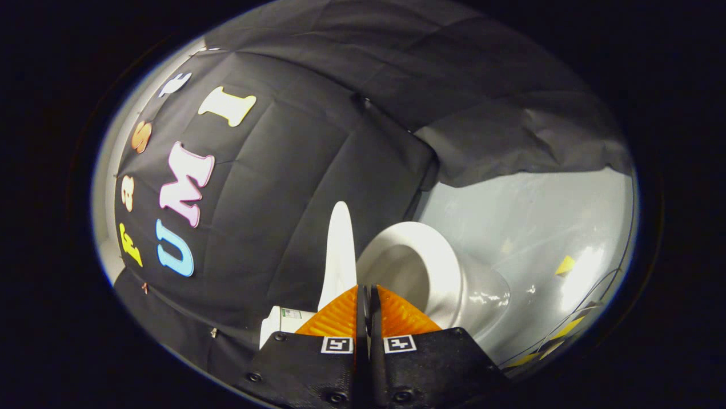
Depth-wise, of the point at (305, 193) and the point at (400, 167), the nearer is the point at (305, 193).
Comparing the point at (407, 166) with the point at (293, 175), the nearer to the camera is the point at (293, 175).
When the point at (285, 126) and the point at (382, 178) are compared by distance to the camera, the closer is the point at (285, 126).
The camera's distance to the point at (222, 300) comes out to 69.9 cm.
